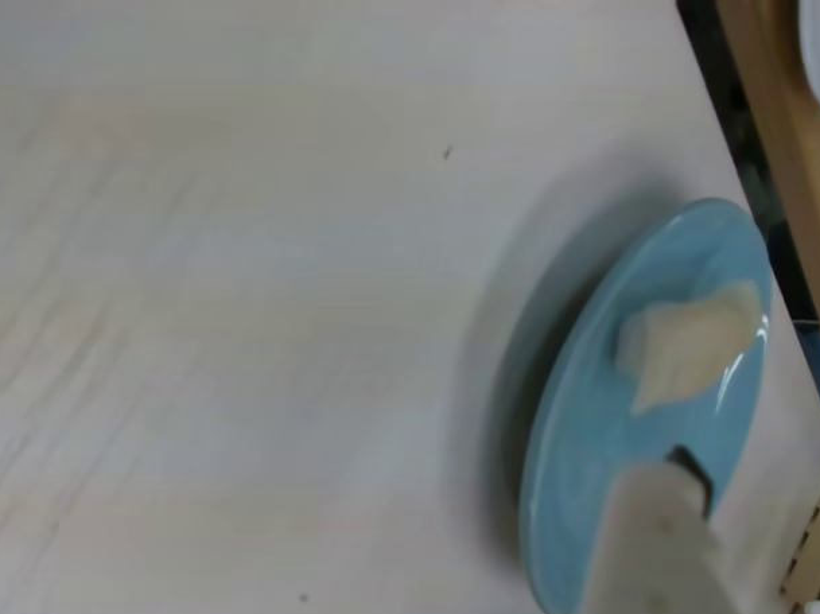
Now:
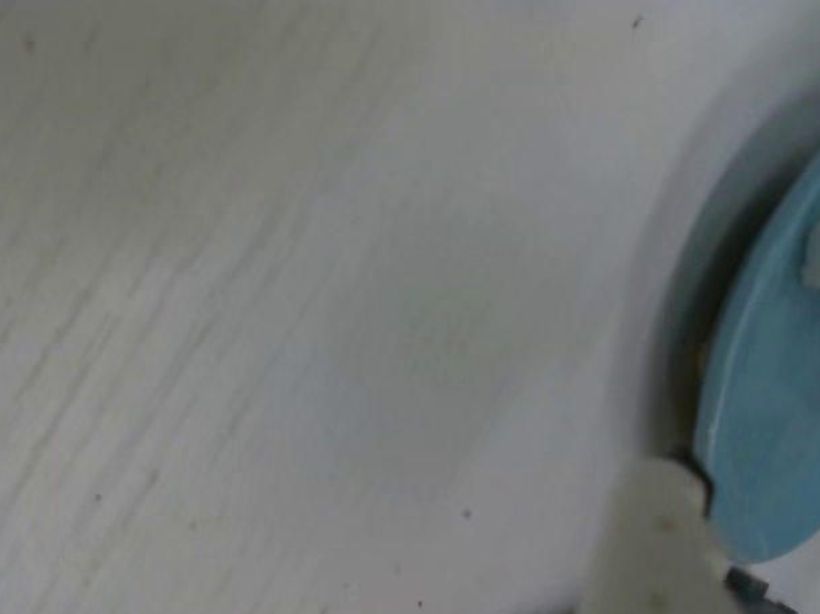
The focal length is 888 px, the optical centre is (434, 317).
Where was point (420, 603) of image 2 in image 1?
out of view
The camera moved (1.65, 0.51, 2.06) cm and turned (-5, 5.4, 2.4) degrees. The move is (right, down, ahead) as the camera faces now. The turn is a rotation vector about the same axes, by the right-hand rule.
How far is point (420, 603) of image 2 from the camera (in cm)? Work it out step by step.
In image 1: out of view, so can't triangulate
Estimated depth ≈ 23.5 cm
